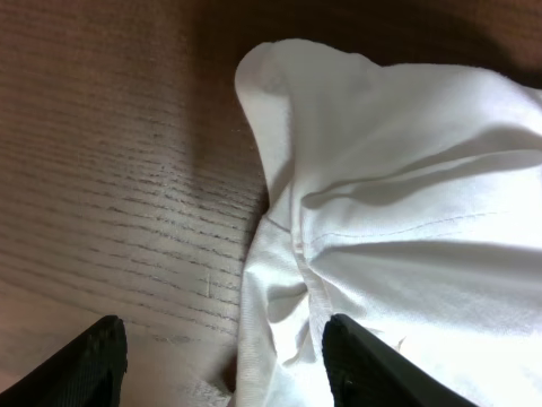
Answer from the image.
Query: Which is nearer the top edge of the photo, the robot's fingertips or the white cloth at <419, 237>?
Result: The white cloth at <419, 237> is closer to the top edge than the robot's fingertips.
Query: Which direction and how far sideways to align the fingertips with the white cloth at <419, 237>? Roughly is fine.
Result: It's 7 centimeters to the right.
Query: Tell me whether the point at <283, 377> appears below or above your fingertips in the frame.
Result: In the frame, the point at <283, 377> is below the fingertips.
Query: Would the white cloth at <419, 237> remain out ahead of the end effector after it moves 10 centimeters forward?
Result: Nope.
